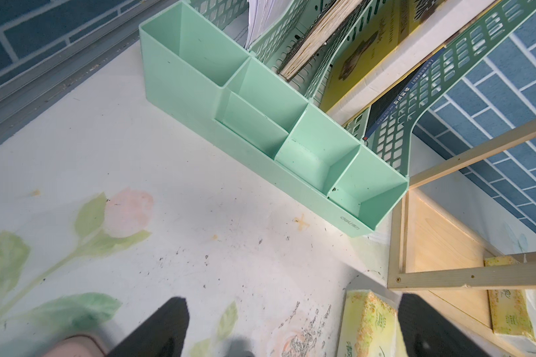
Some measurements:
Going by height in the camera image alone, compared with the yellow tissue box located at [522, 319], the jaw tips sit higher.
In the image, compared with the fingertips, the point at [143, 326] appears lower.
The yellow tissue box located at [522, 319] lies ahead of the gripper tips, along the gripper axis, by 0.143 meters.
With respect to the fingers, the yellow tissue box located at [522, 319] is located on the right.
